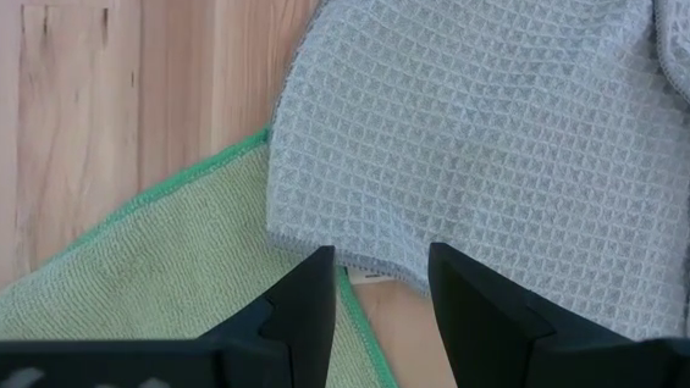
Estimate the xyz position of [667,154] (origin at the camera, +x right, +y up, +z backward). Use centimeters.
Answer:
(15.7, 1.9, -19.1)

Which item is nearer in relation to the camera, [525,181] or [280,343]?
[280,343]

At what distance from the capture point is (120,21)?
17.9 centimetres

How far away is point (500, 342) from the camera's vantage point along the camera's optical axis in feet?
0.220

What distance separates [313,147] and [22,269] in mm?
143

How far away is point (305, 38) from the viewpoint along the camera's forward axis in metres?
0.177

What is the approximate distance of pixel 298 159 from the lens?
0.167 meters

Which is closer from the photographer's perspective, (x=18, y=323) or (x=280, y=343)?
(x=280, y=343)

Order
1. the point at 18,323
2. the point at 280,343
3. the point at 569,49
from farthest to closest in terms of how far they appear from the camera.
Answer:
the point at 569,49 > the point at 18,323 > the point at 280,343

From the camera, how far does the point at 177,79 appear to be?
18.0 centimetres

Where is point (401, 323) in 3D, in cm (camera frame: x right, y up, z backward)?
(2.6, -6.1, -18.5)

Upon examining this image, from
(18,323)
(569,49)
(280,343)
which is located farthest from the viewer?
(569,49)

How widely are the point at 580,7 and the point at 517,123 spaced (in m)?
0.065

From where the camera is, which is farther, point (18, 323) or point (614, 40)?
point (614, 40)

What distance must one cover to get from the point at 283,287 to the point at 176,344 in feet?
0.139

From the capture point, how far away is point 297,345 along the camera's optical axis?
0.198 feet

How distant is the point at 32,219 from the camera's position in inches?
6.98

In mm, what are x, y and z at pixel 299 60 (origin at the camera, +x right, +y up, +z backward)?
(-19, 57, -169)

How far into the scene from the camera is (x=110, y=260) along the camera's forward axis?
0.173 meters

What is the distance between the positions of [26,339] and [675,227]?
0.991 ft

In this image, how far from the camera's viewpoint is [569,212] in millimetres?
188

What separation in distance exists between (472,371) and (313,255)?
4.4cm

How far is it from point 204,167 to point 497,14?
0.155 m
